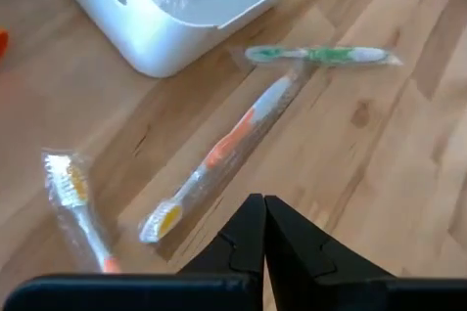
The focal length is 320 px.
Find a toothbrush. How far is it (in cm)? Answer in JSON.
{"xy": [278, 96], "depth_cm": 28.3}
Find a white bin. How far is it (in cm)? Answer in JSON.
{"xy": [161, 40], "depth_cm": 18.3}
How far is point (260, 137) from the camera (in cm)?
26.5
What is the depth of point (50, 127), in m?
0.193
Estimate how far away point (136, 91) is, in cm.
22.4
